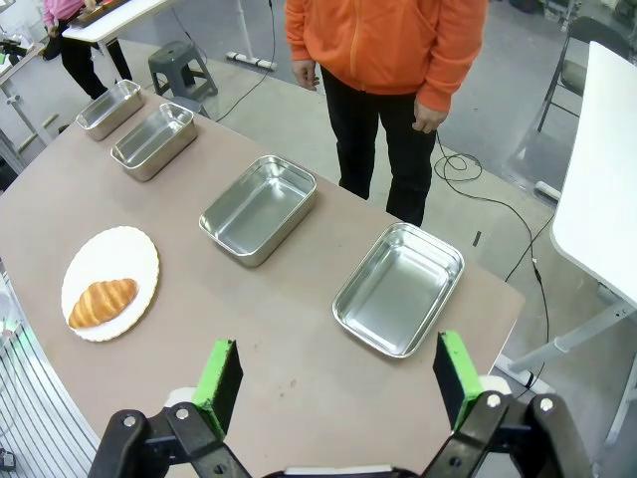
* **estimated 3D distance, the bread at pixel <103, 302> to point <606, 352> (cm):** 177
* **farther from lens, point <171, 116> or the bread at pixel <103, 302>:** point <171, 116>
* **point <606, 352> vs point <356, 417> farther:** point <606, 352>
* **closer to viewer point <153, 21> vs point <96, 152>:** point <96, 152>
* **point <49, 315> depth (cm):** 55
